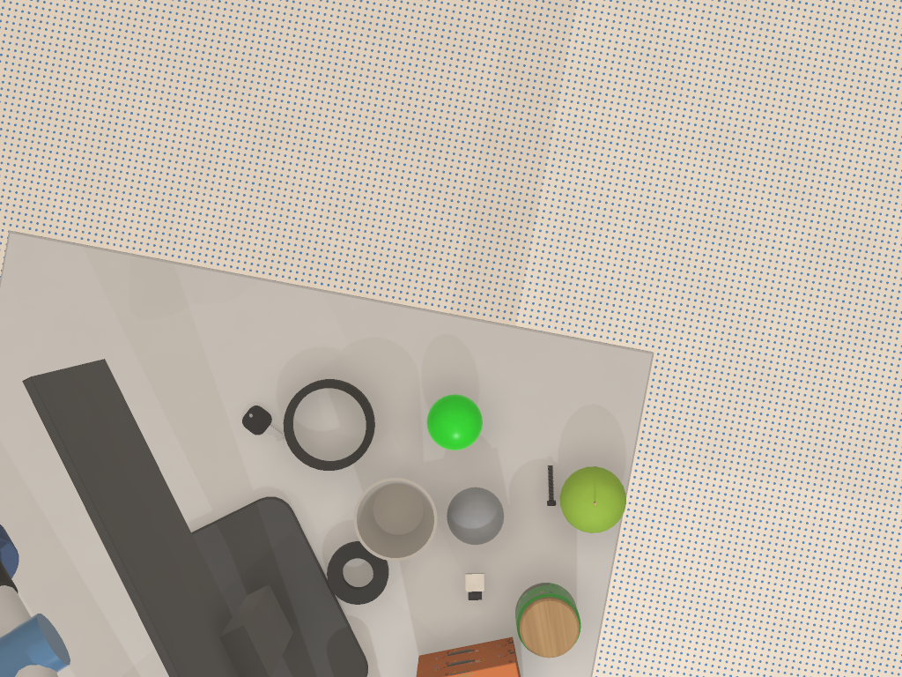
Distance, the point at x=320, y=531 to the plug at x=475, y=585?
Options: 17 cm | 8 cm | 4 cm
17 cm
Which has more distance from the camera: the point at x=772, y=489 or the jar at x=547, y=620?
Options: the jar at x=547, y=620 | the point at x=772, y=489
the point at x=772, y=489
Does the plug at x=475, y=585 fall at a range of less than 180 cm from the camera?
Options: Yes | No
No
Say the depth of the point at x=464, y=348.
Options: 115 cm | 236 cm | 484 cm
236 cm
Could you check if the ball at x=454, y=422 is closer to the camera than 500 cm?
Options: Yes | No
Yes
